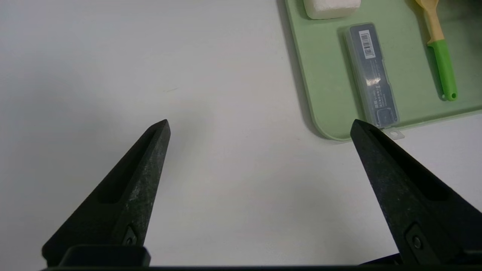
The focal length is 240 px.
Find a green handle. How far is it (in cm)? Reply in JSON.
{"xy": [439, 45], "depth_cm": 29.8}
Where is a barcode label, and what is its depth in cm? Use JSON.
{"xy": [369, 52], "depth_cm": 28.5}
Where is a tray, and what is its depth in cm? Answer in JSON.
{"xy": [395, 15], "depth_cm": 30.9}
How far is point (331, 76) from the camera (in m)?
0.29
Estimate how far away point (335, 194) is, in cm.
28.2
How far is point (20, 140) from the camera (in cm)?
25.0
